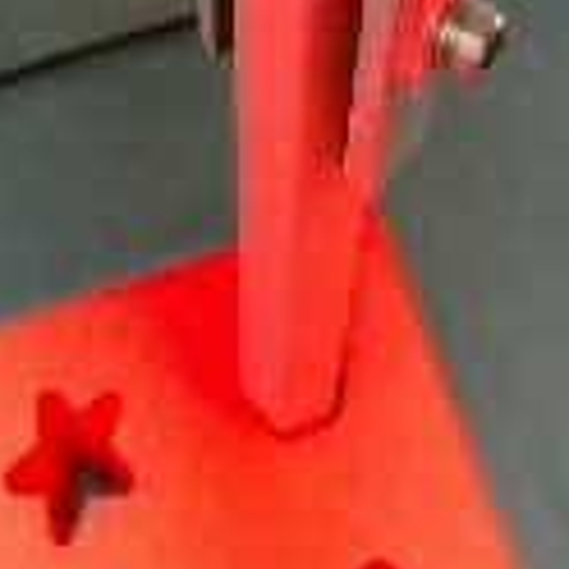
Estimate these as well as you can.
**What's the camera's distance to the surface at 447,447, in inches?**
The surface at 447,447 sits about 8.8 inches away.

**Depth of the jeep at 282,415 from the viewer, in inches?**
This photo doesn't show any jeep.

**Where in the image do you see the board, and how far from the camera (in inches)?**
240,552, 8.2 inches

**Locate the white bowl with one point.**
I don't see the white bowl anywhere in the frame.

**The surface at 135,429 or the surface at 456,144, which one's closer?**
The surface at 135,429 is the nearer one.

